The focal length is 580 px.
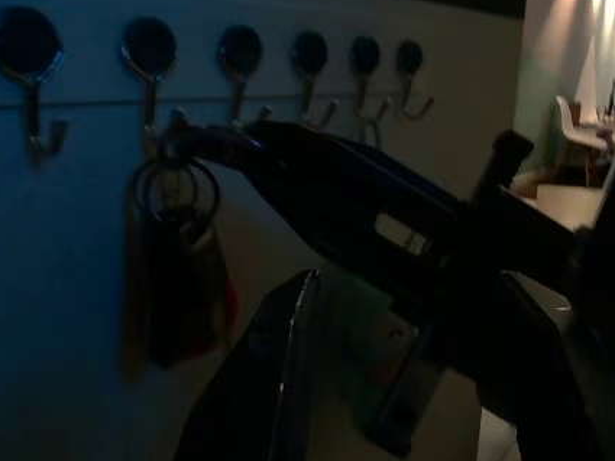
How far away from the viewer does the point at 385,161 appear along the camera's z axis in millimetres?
180

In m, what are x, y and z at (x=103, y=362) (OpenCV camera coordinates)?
(-0.076, 0.049, 0.223)

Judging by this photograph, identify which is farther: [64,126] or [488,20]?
[488,20]

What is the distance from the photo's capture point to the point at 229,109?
0.806ft

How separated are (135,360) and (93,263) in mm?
45

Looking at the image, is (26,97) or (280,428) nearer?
(280,428)

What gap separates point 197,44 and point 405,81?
15.0 cm

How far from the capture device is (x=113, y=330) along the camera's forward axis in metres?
0.224

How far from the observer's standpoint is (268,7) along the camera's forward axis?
0.255 m

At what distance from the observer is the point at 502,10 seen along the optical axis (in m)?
0.423

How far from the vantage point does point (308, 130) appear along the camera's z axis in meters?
0.180

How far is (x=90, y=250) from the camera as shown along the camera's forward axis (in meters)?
0.212

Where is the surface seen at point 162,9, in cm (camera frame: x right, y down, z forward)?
(-5.4, -8.3, 21.7)

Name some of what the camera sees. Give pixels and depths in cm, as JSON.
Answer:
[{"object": "keys", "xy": [170, 266], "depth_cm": 20.6}]

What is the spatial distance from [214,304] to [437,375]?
0.091m

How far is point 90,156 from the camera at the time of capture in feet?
0.673

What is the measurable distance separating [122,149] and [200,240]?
44 millimetres

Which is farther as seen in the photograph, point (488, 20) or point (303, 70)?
point (488, 20)
